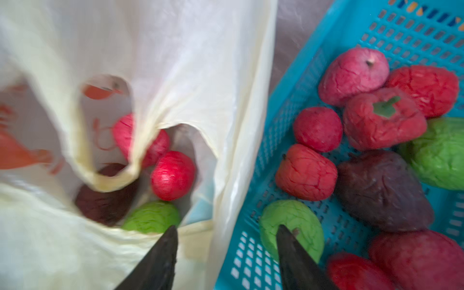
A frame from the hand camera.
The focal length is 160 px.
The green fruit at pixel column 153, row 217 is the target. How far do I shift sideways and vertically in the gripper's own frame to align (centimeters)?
The gripper should go 8.2 cm left and 6.0 cm down.
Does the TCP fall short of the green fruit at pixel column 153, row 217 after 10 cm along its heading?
No
